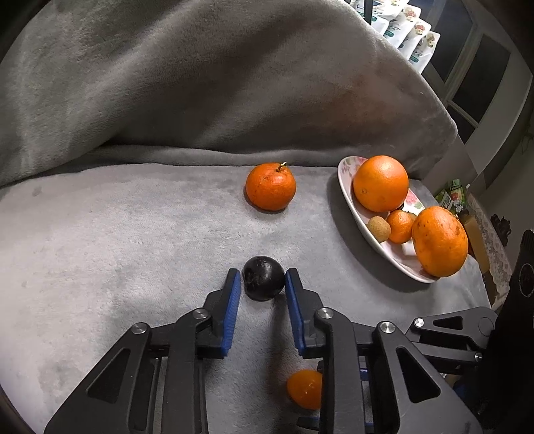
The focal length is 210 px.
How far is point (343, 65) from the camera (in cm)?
14.0
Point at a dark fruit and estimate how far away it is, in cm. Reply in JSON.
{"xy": [264, 276], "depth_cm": 11.6}
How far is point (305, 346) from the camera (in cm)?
6.6
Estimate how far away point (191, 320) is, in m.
0.073
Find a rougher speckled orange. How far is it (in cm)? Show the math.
Pixel: (271, 186)
Edge pixels: (245, 186), (296, 186)
Size in pixels = 296 − 245 = 51 px
Actual size ≈ 4.0 cm
Distance from the camera = focal length × actual size ÷ size in pixels = 210 × 4.0 ÷ 51 = 16.5 cm
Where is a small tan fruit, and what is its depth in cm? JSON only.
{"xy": [380, 229], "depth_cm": 17.4}
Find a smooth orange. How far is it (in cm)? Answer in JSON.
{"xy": [380, 180], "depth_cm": 17.7}
